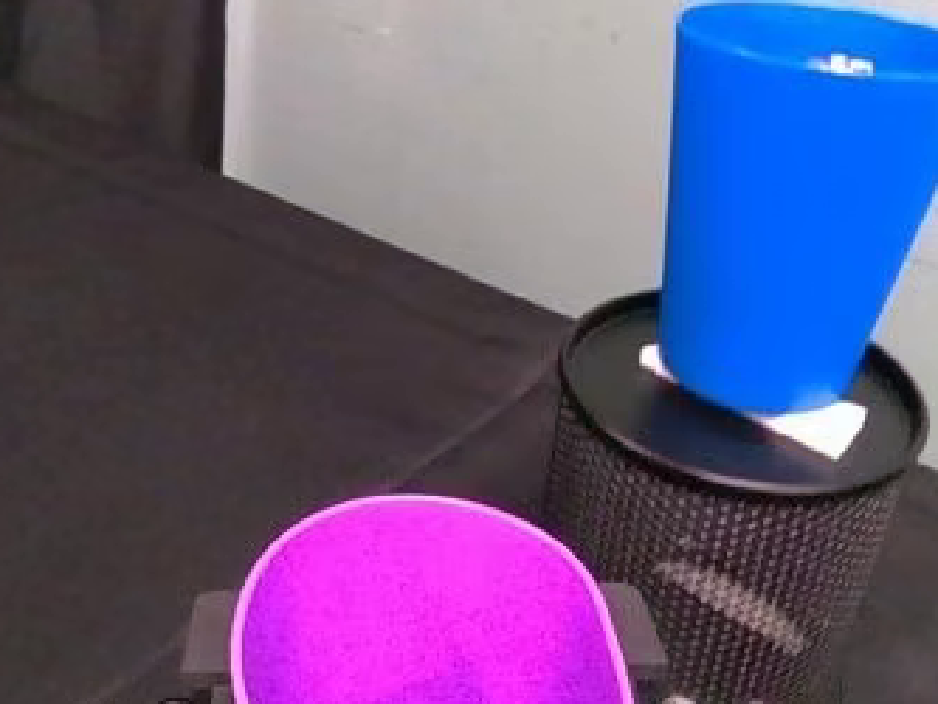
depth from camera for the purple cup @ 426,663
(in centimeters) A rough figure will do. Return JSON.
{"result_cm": 17}
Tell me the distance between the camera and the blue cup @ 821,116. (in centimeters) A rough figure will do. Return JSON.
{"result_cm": 21}
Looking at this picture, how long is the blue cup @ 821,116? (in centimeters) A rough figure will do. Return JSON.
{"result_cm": 9}
